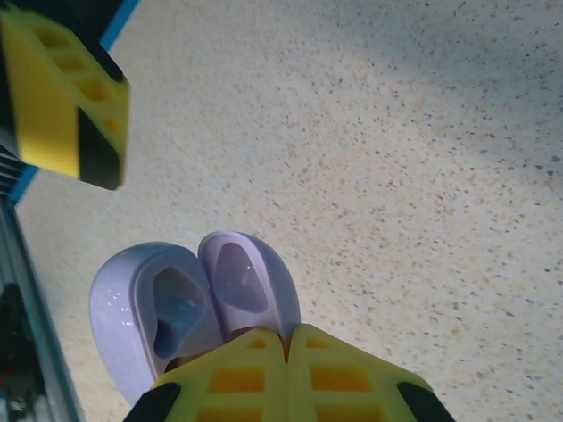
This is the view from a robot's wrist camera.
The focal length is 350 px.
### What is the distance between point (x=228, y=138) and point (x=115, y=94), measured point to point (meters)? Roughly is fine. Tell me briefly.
Straight line: 0.24 m.

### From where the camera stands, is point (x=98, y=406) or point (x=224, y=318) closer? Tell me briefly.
Going with point (x=224, y=318).

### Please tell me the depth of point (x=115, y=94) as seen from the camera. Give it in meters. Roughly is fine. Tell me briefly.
Point (x=115, y=94) sits about 0.12 m away.

